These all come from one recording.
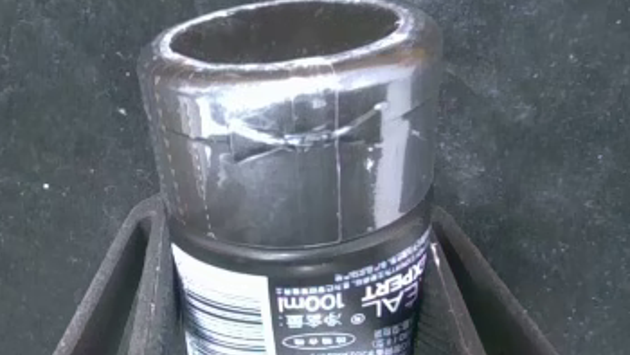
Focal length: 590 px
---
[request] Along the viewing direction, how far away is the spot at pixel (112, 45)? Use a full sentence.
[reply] The spot at pixel (112, 45) sits 112 millimeters from the camera.
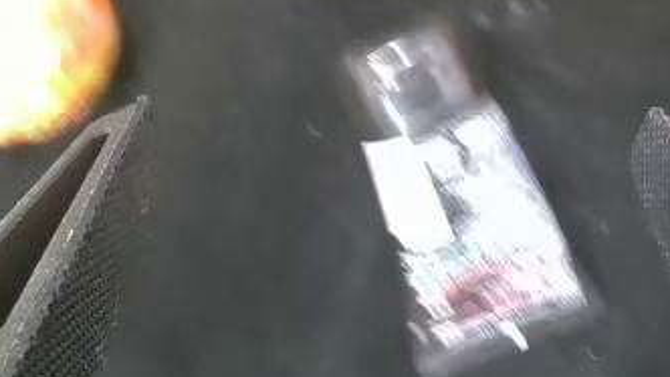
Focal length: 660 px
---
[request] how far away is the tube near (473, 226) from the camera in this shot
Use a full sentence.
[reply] The distance between the lens and the tube near (473, 226) is 226 millimeters.
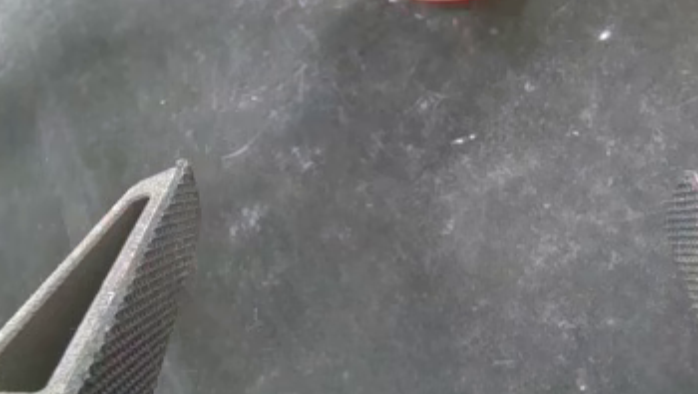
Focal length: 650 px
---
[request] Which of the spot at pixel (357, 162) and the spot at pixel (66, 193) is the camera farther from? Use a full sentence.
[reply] Measured from the camera, the farther of the spot at pixel (357, 162) and the spot at pixel (66, 193) is the spot at pixel (66, 193).
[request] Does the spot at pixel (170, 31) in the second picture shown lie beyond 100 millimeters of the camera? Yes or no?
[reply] yes
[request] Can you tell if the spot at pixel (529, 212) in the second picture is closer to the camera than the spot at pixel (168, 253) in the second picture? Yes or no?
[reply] yes
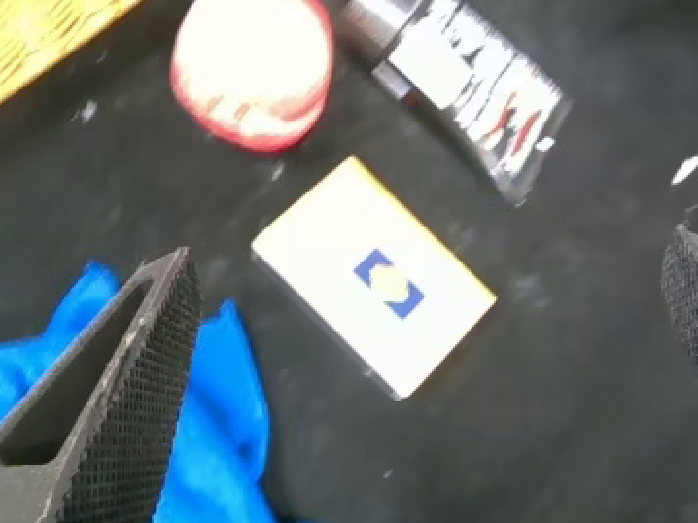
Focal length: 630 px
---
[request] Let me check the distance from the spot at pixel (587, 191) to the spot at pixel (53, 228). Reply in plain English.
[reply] Straight-line distance, the spot at pixel (587, 191) to the spot at pixel (53, 228): 267 millimeters.
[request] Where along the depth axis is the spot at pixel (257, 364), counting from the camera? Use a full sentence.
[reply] Measured from the camera, the spot at pixel (257, 364) is 280 millimeters away.
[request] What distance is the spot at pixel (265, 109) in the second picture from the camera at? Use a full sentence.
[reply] The spot at pixel (265, 109) in the second picture appears at a camera distance of 257 millimeters.
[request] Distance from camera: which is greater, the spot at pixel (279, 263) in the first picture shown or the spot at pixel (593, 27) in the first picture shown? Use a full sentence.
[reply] Looking at the spot at pixel (279, 263) in the first picture shown and the spot at pixel (593, 27) in the first picture shown, the one further back is the spot at pixel (593, 27) in the first picture shown.
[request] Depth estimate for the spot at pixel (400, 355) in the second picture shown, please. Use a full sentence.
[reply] The image puts the spot at pixel (400, 355) in the second picture shown at a depth of 263 millimeters.
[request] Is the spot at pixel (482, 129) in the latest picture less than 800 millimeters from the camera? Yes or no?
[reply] yes
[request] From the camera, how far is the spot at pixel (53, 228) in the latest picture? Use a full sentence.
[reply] The depth at the spot at pixel (53, 228) in the latest picture is 284 millimeters.
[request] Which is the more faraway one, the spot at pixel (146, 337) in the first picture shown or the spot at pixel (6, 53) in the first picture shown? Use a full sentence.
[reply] Checking the spot at pixel (146, 337) in the first picture shown against the spot at pixel (6, 53) in the first picture shown, the farther from the camera turns out to be the spot at pixel (6, 53) in the first picture shown.
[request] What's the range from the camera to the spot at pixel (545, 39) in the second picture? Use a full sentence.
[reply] The spot at pixel (545, 39) in the second picture lies at roughly 244 millimeters from the camera.
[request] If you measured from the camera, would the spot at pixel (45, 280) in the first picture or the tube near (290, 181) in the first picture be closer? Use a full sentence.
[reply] Between the spot at pixel (45, 280) in the first picture and the tube near (290, 181) in the first picture, the one closer to the camera is the tube near (290, 181) in the first picture.
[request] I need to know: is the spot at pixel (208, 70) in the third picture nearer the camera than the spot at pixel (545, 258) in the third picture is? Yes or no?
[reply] no
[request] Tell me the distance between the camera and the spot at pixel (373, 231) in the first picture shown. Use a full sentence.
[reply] Relative to the camera, the spot at pixel (373, 231) in the first picture shown sits at a depth of 90 millimeters.
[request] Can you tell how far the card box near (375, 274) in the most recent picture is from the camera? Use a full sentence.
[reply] Looking through the camera, the card box near (375, 274) in the most recent picture is about 285 millimeters away.
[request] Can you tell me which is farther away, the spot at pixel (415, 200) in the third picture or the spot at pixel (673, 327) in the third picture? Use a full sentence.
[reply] Given the spot at pixel (415, 200) in the third picture and the spot at pixel (673, 327) in the third picture, the farther one from the lens is the spot at pixel (415, 200) in the third picture.
